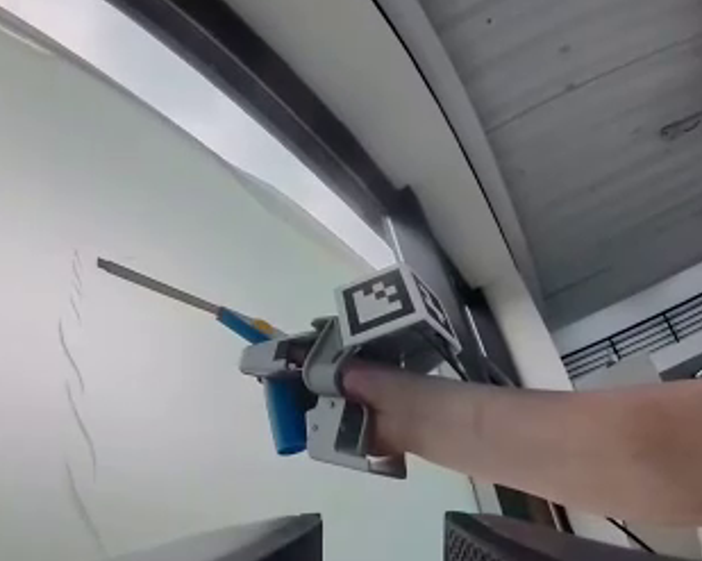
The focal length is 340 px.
From this vantage point, how far off is the spot at (x=582, y=241)?
89.2 inches

Which one is more distant from the lens: the spot at (x=114, y=146) or the spot at (x=609, y=157)?
the spot at (x=609, y=157)

How far would I have to move to get from the spot at (x=466, y=219) to the spot at (x=114, y=146) in a straight line?
56.7 inches

need distance the spot at (x=582, y=241) to the spot at (x=366, y=346)
104.5 inches

How far is the spot at (x=182, y=255) from me, looking through this camera?
14.8 inches

